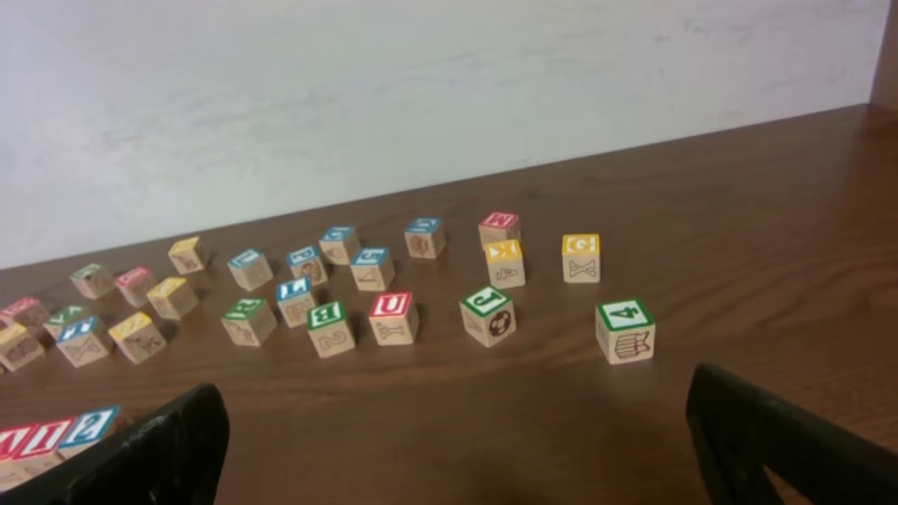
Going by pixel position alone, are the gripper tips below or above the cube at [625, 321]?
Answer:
below
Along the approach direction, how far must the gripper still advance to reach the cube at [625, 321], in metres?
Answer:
0.181
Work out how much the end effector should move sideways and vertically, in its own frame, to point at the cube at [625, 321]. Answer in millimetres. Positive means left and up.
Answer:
-117, -95
